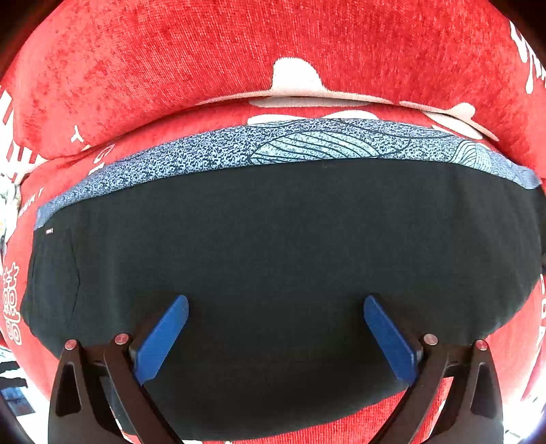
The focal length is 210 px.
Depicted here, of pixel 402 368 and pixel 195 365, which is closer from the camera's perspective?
pixel 402 368

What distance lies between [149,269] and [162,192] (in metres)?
0.055

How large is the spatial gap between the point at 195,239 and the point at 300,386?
0.110 metres

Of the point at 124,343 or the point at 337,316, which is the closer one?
the point at 124,343

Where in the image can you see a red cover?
(212, 61)

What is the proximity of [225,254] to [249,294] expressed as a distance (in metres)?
0.028

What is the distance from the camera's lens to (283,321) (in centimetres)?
11.2

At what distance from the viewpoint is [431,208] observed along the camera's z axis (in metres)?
0.121

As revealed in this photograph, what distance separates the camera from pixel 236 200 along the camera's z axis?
0.129 metres

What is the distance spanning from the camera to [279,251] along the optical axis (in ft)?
0.395

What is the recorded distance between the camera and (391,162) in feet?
0.435

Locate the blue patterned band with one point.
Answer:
[307,145]

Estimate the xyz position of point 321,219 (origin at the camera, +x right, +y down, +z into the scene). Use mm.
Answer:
(29, -8, 123)

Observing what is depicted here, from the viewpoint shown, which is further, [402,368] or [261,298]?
[261,298]

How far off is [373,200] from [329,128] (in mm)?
61

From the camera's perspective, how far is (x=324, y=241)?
0.394 ft

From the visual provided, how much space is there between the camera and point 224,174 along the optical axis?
136 millimetres

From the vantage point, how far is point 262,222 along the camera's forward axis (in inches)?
4.92

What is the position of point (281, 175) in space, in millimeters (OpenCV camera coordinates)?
(5, -37, 133)
